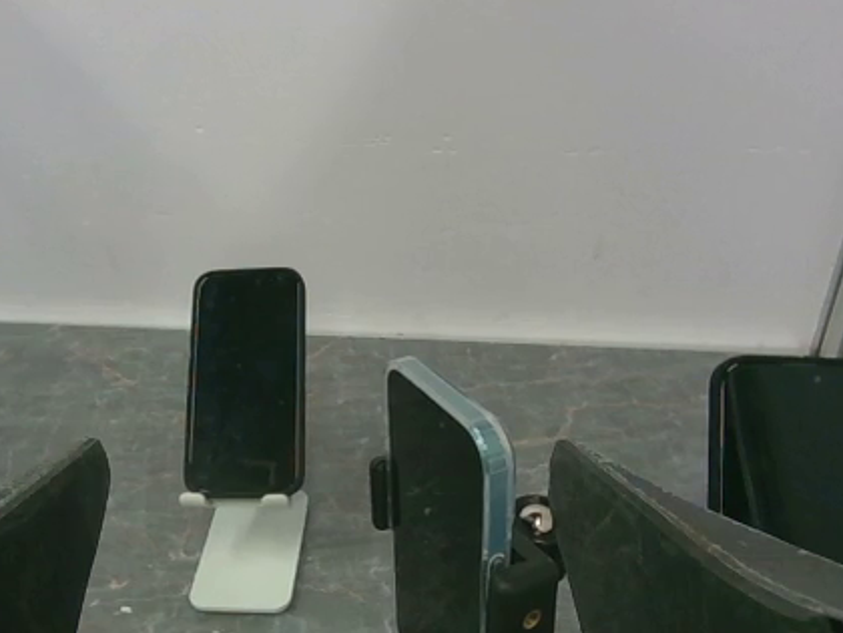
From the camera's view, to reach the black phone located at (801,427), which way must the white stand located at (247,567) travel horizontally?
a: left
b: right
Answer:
b
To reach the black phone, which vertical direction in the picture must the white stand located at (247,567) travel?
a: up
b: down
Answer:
a
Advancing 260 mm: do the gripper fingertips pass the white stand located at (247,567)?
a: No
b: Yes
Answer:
b
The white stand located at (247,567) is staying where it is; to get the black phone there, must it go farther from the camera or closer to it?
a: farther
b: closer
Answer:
a
